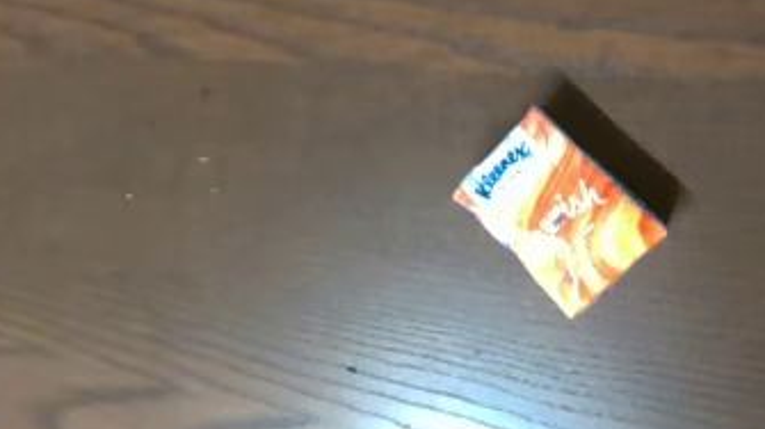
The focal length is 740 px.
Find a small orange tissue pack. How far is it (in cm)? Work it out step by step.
Location: (544, 197)
Opposite edges: (496, 152), (619, 274)
Size in the image = √((619 − 496)² + (274 − 152)²) = 173 px
True size ≈ 6.8 cm
Depth = focal length × true size / size in the image = 740 × 6.8 / 173 = 29.1 cm
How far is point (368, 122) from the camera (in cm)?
35.6
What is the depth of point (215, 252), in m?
0.394
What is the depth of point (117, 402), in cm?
42.6
